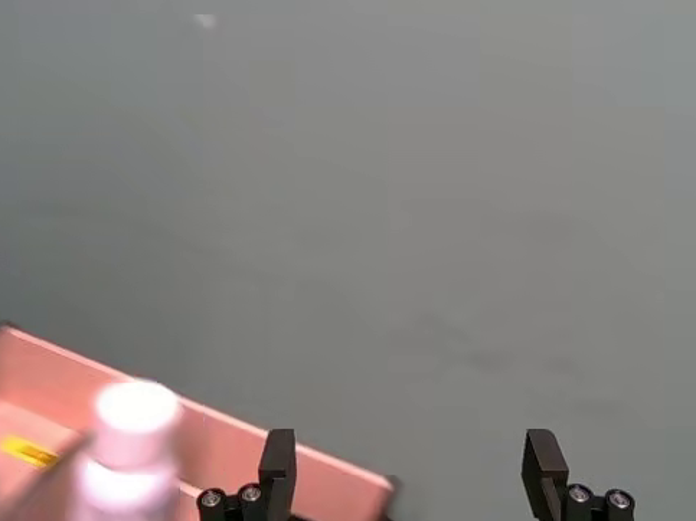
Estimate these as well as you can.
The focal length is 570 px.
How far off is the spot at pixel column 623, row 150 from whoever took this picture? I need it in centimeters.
38.5 cm

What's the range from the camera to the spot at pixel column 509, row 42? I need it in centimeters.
39.1 cm

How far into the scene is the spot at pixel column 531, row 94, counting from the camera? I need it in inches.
15.5 in

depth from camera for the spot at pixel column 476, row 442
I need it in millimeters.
467 mm

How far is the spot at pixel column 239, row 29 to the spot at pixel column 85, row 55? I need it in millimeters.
144 mm

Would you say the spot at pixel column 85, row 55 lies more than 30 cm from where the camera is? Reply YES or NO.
YES

